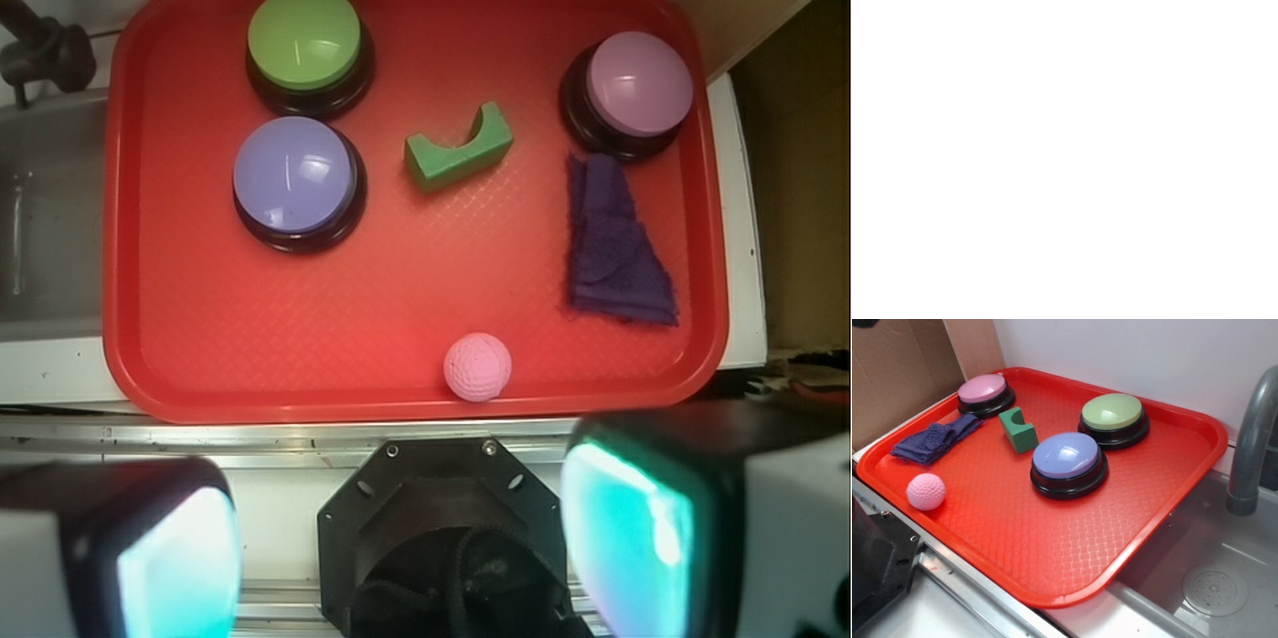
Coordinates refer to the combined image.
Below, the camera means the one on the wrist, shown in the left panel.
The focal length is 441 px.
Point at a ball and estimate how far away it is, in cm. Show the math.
Position in the image: (478, 365)
Opposite edges: (443, 367), (512, 367)
Span in pixels = 512 - 443 = 69 px
True span ≈ 4.0 cm
Distance = focal length · true span / span in pixels = 441 · 4.0 / 69 = 25.6 cm
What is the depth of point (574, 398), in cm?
27.8
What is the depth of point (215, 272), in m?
0.29
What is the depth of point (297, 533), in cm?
28.1
